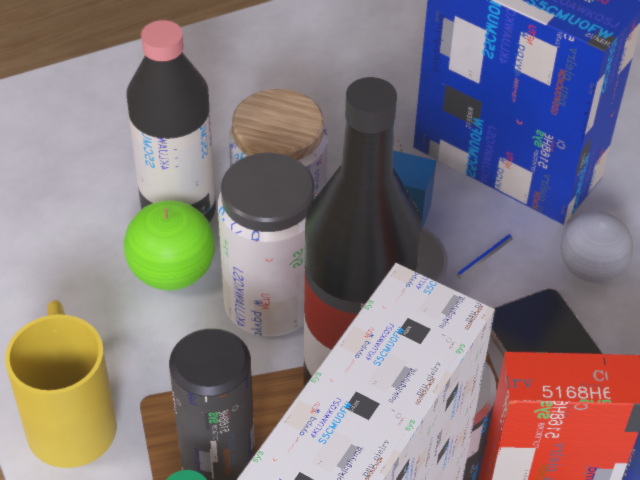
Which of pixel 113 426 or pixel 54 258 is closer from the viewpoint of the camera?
pixel 113 426

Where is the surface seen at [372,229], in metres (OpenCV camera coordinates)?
(0.033, -0.007, 0.847)

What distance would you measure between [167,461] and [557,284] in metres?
0.34

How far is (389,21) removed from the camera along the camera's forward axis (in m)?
1.29

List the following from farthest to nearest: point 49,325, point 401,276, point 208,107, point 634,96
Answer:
point 634,96
point 208,107
point 49,325
point 401,276

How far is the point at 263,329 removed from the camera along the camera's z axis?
1040 millimetres

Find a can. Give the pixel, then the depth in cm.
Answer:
(213, 403), 86.9 cm

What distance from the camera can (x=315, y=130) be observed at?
1064 mm

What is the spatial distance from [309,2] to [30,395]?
55.3cm

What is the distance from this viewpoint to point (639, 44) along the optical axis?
127.8cm

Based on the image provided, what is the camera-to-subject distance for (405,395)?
0.66m

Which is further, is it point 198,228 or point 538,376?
point 198,228

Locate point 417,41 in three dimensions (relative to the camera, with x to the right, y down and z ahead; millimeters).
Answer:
(92, -186, 1276)

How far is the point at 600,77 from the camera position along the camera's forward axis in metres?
1.01

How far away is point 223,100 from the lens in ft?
4.01

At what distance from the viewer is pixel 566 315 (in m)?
1.06

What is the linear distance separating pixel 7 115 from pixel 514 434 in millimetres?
584

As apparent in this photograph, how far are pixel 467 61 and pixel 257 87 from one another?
23.4 centimetres
